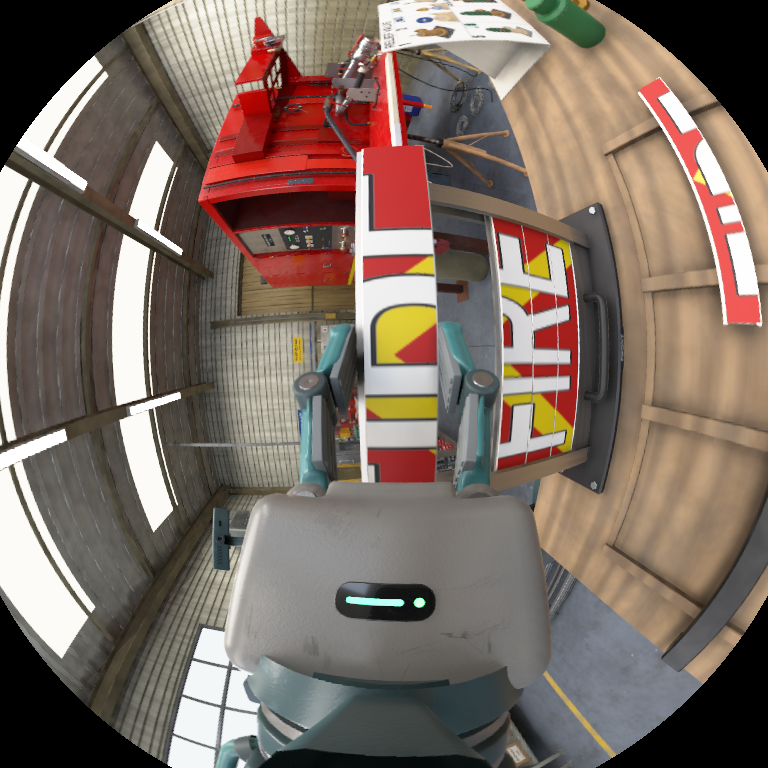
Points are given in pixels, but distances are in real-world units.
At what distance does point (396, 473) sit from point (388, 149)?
20.3 cm

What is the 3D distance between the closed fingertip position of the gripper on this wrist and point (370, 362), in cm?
1.5

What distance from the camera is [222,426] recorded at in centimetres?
569.8

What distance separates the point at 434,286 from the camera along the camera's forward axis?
0.433 feet

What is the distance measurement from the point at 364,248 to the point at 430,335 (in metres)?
0.06

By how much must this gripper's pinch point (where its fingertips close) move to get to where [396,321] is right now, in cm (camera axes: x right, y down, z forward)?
(0.0, -1.8, 0.0)

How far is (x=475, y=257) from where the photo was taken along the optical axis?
177.9 cm

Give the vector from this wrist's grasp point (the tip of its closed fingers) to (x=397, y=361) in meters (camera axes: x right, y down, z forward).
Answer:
(0.001, 0.003, 0.003)

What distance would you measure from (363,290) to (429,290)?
35 millimetres

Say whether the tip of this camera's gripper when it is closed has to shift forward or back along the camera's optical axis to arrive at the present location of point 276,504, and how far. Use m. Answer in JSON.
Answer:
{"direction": "back", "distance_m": 0.081}

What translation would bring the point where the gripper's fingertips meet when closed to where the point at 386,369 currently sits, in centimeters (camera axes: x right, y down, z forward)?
(-0.5, 0.7, 0.3)

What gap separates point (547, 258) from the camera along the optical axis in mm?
230

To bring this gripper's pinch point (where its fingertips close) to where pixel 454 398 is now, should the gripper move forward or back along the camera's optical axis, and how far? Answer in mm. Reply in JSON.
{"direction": "back", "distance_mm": 23}

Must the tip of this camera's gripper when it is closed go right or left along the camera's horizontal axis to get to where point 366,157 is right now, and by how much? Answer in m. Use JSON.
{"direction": "left", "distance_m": 0.018}

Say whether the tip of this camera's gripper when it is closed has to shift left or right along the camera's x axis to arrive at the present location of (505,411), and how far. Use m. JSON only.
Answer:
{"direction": "right", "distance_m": 0.111}

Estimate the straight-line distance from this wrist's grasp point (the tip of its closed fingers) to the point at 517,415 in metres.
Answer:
0.17

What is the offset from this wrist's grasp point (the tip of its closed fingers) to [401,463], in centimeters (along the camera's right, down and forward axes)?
(0.3, 6.0, 0.9)

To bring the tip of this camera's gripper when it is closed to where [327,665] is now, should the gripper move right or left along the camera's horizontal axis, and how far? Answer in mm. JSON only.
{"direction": "left", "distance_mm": 17}

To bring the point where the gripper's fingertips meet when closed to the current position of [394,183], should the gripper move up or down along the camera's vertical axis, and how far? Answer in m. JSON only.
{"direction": "up", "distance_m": 0.104}

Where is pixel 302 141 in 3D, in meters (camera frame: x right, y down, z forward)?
(-0.695, -2.069, 1.502)
